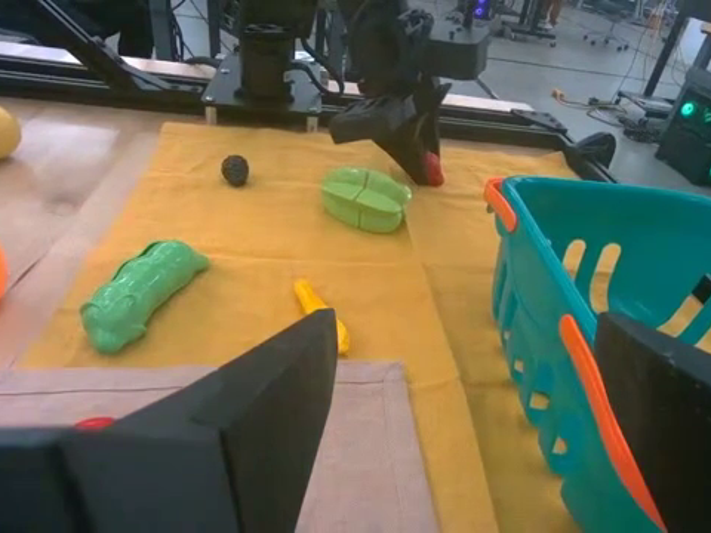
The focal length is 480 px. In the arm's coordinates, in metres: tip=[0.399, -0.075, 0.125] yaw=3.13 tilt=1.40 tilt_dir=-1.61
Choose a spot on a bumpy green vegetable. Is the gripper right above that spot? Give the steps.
Bumpy green vegetable: at (138, 290)
Going straight down, the gripper lands: below the picture
Offset right in the picture ≈ -0.147 m
Offset up in the picture ≈ 0.131 m
Picture right, in the arm's axes = (cos(yaw), sin(yaw)) = (cos(3.13), sin(3.13)) = (-1.000, 0.012)
Picture up, in the arm's axes = (-sin(yaw), cos(yaw)) = (-0.012, -1.000)
Move = offset right · picture right + offset up · picture up = -0.147 · (-1.000, 0.012) + 0.131 · (-0.012, -1.000) = (0.145, -0.133) m
Target = tip + move = (0.399, -0.075) + (0.145, -0.133) = (0.544, -0.208) m
Distance to move = √(0.145² + (-0.133)²) = 0.197 m
Lined up (within 0.02 m)? 0.197 ≥ 0.02, so no
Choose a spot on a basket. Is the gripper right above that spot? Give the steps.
Basket: at (656, 310)
Going straight down, the gripper lands: below the picture
Offset right in the picture ≈ 0.176 m
Offset up in the picture ≈ 0.188 m
Picture right, in the arm's axes = (cos(yaw), sin(yaw)) = (cos(3.13), sin(3.13)) = (-1.000, 0.012)
Picture up, in the arm's axes = (-sin(yaw), cos(yaw)) = (-0.012, -1.000)
Move = offset right · picture right + offset up · picture up = 0.176 · (-1.000, 0.012) + 0.188 · (-0.012, -1.000) = (-0.178, -0.186) m
Target = tip + move = (0.399, -0.075) + (-0.178, -0.186) = (0.221, -0.261) m
Distance to move = √((-0.178)² + (-0.186)²) = 0.257 m
Lined up (within 0.02 m)? 0.257 ≥ 0.02, so no
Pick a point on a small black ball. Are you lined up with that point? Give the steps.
Small black ball: at (236, 169)
Going straight down, the gripper lands: below the picture
Offset right in the picture ≈ -0.150 m
Offset up in the picture ≈ 0.303 m
Picture right, in the arm's axes = (cos(yaw), sin(yaw)) = (cos(3.13), sin(3.13)) = (-1.000, 0.012)
Picture up, in the arm's axes = (-sin(yaw), cos(yaw)) = (-0.012, -1.000)
Move = offset right · picture right + offset up · picture up = -0.150 · (-1.000, 0.012) + 0.303 · (-0.012, -1.000) = (0.146, -0.305) m
Target = tip + move = (0.399, -0.075) + (0.146, -0.305) = (0.545, -0.380) m
Distance to move = √(0.146² + (-0.305)²) = 0.338 m
Lined up (within 0.02 m)? 0.338 ≥ 0.02, so no
